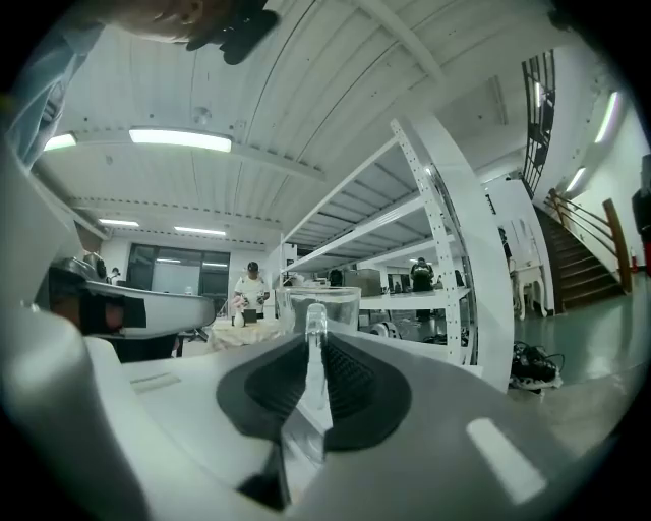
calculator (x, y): Not in this picture
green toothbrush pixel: No green toothbrush in this image
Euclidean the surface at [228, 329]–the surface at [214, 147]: 1.8 meters
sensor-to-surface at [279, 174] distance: 2.1 meters
